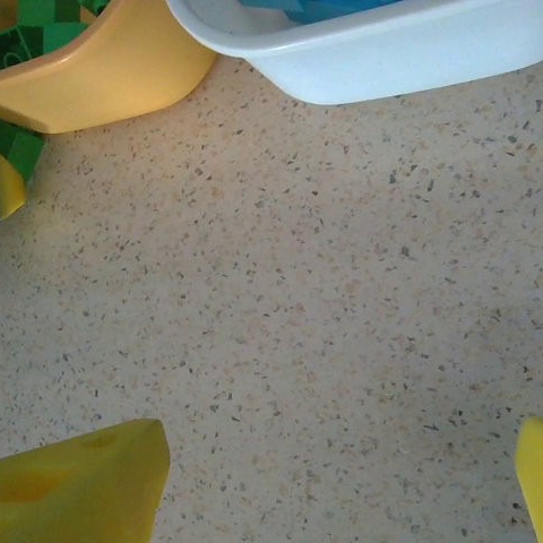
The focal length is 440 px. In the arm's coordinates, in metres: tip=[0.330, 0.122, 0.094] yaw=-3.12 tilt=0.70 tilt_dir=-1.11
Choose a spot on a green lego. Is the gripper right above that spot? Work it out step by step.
Green lego: at (19, 144)
Going straight down, the gripper lands at: (413, 398)
Error right in the image ≈ -0.214 m
Error up in the image ≈ 0.135 m
Image right, in the arm's axes = (cos(yaw), sin(yaw)) = (cos(-3.12), sin(-3.12)) = (-1.000, -0.022)
Image up, in the arm's axes = (-sin(yaw), cos(yaw)) = (0.022, -1.000)
Move = error right × image right + error up × image up = -0.214 × (-1.000, -0.022) + 0.135 × (0.022, -1.000) = (0.217, -0.130) m
Goal = tip + move = (0.330, 0.122) + (0.217, -0.130) = (0.547, -0.008) m
Length of the move = √(0.217² + (-0.130)²) = 0.253 m
Lined up (within 0.02 m)? 0.253 ≥ 0.02, so no
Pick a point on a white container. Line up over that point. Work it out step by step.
White container: at (408, 45)
Going straight down, the gripper lands at: (413, 398)
Error right in the image ≈ 0.013 m
Error up in the image ≈ 0.110 m
Image right, in the arm's axes = (cos(yaw), sin(yaw)) = (cos(-3.12), sin(-3.12)) = (-1.000, -0.022)
Image up, in the arm's axes = (-sin(yaw), cos(yaw)) = (0.022, -1.000)
Move = error right × image right + error up × image up = 0.013 × (-1.000, -0.022) + 0.110 × (0.022, -1.000) = (-0.011, -0.110) m
Goal = tip + move = (0.330, 0.122) + (-0.011, -0.110) = (0.319, 0.012) m
Length of the move = √((-0.011)² + (-0.110)²) = 0.111 m
Lined up before moving (within 0.02 m)? 0.111 ≥ 0.02, so no
